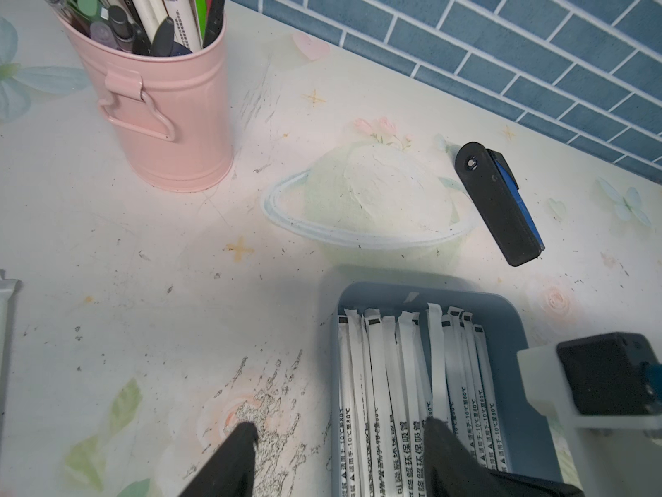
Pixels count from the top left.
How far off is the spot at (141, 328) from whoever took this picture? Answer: 0.210 m
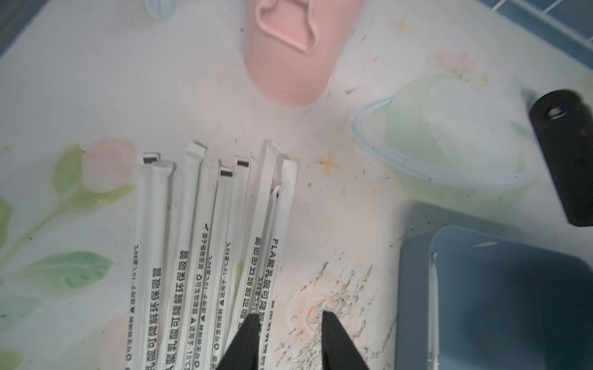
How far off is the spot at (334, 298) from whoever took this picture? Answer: 0.186 m
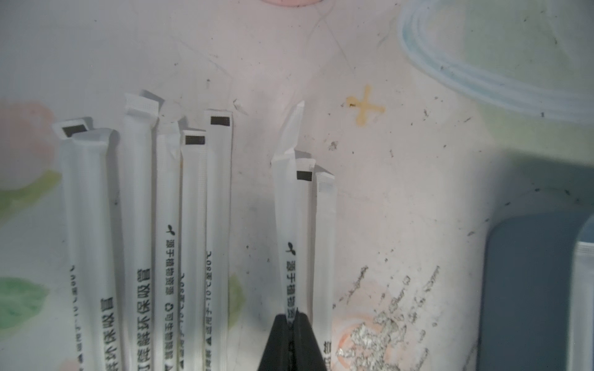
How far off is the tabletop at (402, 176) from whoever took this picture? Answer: 0.126 m
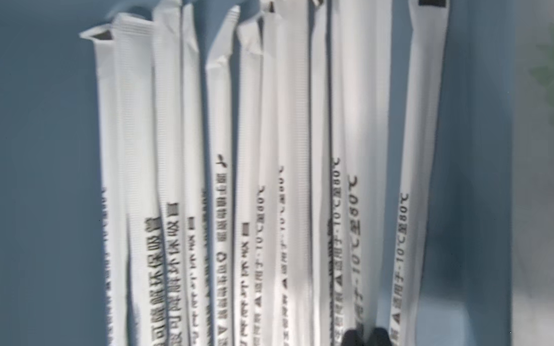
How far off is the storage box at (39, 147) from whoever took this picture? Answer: 0.172 m
